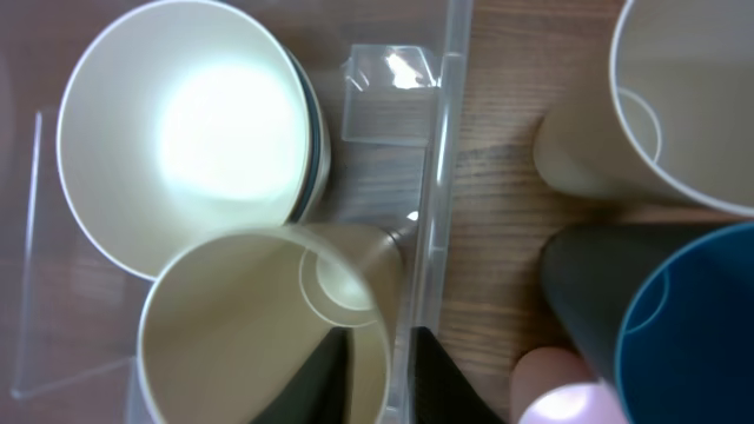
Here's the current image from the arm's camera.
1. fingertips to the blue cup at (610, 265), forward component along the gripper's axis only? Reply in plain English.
The gripper's remaining advance to be level with the blue cup at (610, 265) is 0.055 metres.
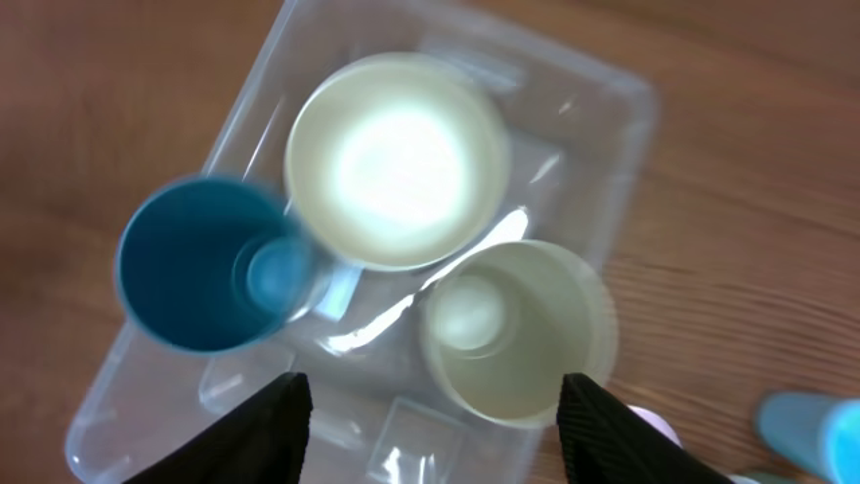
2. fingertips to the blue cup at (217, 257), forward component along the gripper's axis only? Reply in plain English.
The gripper's remaining advance to be level with the blue cup at (217, 257) is 0.206 metres.
